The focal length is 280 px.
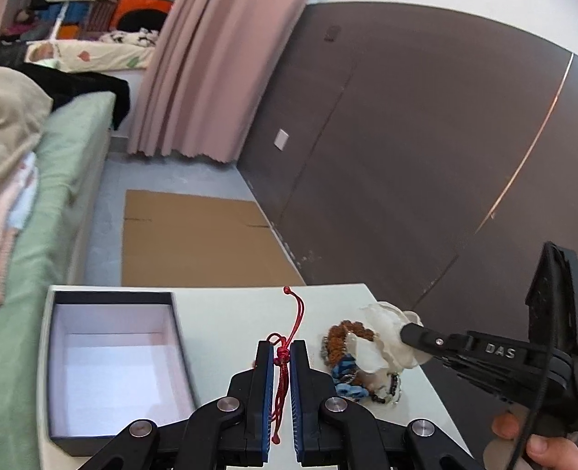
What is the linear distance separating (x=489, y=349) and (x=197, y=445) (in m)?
0.17

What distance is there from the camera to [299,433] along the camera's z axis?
6.8 centimetres

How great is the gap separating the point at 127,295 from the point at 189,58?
4.679 feet

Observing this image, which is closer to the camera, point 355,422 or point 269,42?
point 355,422

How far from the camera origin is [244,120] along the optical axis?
1559 mm

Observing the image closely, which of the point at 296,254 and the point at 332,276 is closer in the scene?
the point at 332,276

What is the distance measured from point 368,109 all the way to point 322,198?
1.280ft

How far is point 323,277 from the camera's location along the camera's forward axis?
1.05 metres

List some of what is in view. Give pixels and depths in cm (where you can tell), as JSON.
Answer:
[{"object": "red cord bracelet", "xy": [283, 360]}, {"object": "bag", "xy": [383, 322]}, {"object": "dark wall panel", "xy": [438, 139], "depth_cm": 69.6}]

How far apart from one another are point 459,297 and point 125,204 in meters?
1.26

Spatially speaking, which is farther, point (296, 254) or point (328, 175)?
point (296, 254)

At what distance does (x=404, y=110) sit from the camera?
0.80 metres

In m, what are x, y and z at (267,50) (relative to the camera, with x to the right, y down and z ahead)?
(-0.107, -1.021, 1.313)

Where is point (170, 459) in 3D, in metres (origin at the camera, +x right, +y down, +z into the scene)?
(-0.033, 0.060, 0.054)

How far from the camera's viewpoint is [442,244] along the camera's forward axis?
0.67 meters

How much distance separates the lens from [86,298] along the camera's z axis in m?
0.18

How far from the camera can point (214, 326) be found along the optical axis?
0.27 meters

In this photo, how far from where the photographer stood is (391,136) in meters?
0.84
